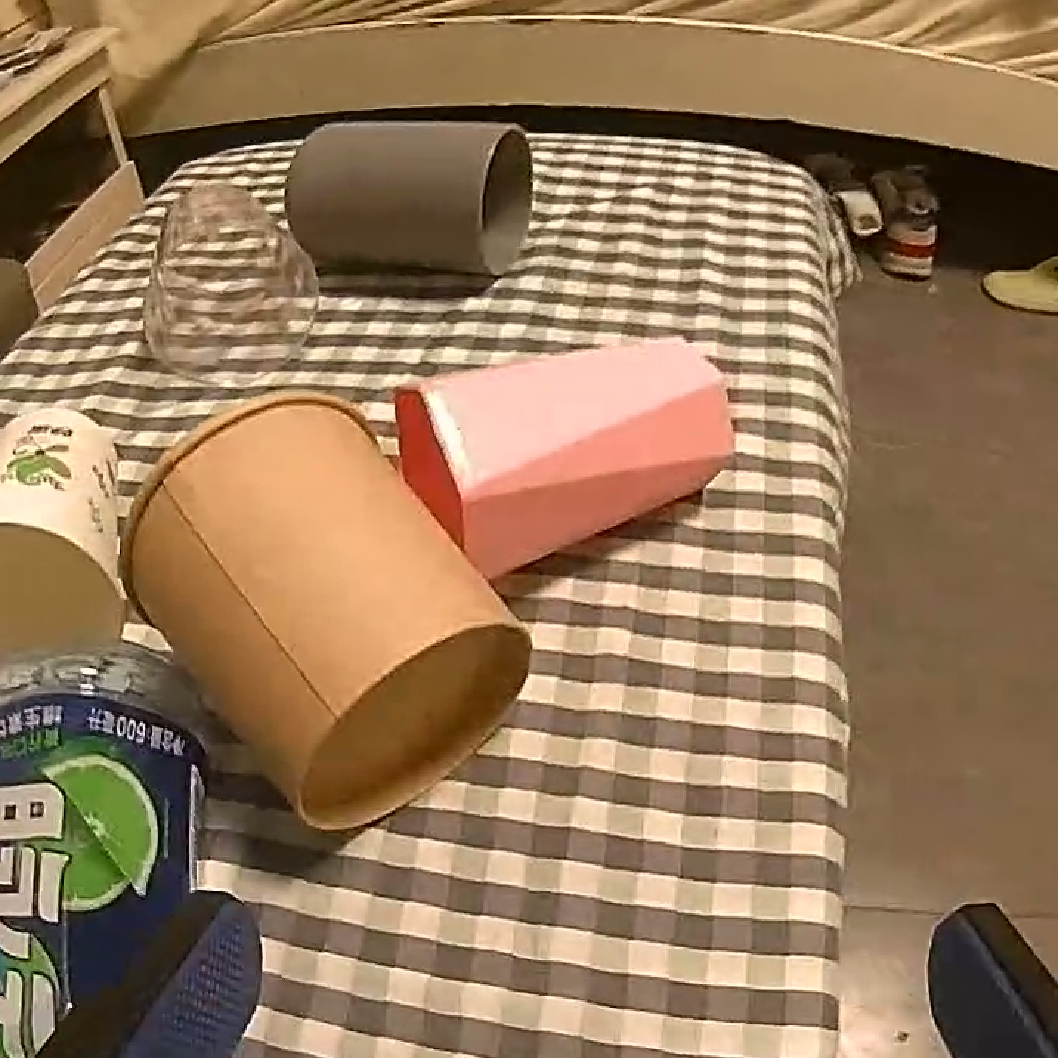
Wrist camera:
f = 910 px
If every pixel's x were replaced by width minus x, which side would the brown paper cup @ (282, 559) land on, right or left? Right.
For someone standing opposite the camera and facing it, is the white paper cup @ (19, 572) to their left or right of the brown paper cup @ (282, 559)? Right.
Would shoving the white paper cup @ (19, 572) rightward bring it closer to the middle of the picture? Yes.
